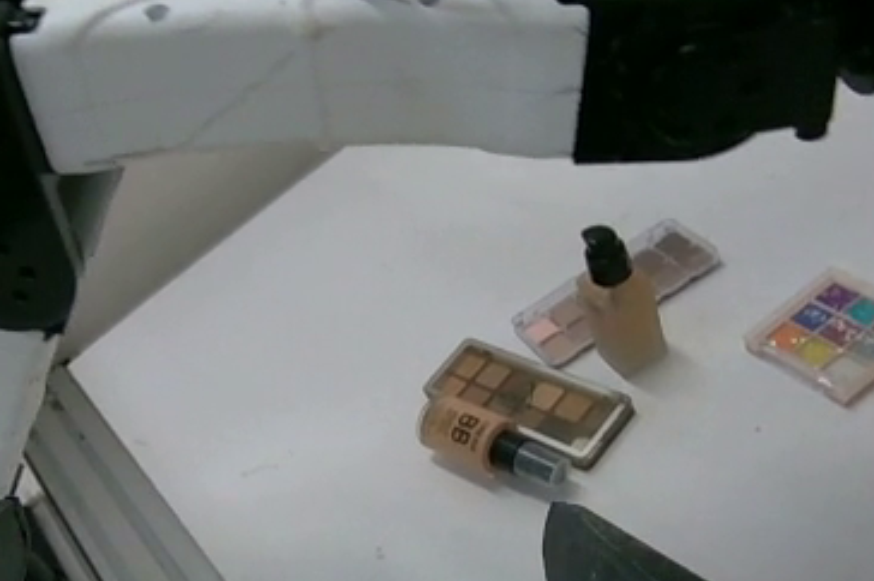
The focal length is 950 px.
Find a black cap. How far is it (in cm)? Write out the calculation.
Pixel: (608, 255)
Endpoints: (599, 227), (614, 285)
Apparent size = √((614 − 599)² + (285 − 227)²) = 60 px
True size ≈ 3.4 cm
Depth = focal length × true size ÷ apparent size = 950 × 3.4 ÷ 60 = 53.8 cm
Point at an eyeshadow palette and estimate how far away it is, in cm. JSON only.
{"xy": [841, 337], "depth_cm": 52.3}
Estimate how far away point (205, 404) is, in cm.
72.4
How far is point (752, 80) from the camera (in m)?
0.27
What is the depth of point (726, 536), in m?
0.48
